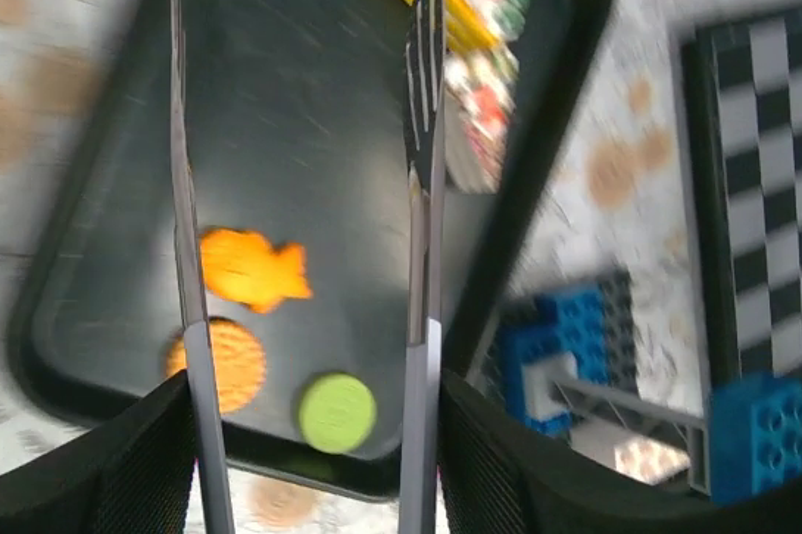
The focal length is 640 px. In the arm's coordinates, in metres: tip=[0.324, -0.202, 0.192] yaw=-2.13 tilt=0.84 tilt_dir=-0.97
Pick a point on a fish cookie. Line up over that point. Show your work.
Fish cookie: at (253, 274)
Spot straight below the gripper: (177, 292)
Error right in the image ~ 0.034 m
Error up in the image ~ 0.010 m
Image right, in the arm's axes = (cos(yaw), sin(yaw)) = (cos(-2.13), sin(-2.13)) = (-0.531, -0.848)
Image up, in the arm's axes = (-sin(yaw), cos(yaw)) = (0.848, -0.531)
Move = error right * image right + error up * image up = 0.034 * (-0.531, -0.848) + 0.010 * (0.848, -0.531) = (-0.010, -0.034) m
New position = tip + move = (0.324, -0.202) + (-0.010, -0.034) = (0.314, -0.236) m
Distance to move = sqrt((-0.010)**2 + (-0.034)**2) = 0.035 m
Lined up before moving (within 0.02 m)? 0.035 >= 0.02, so no
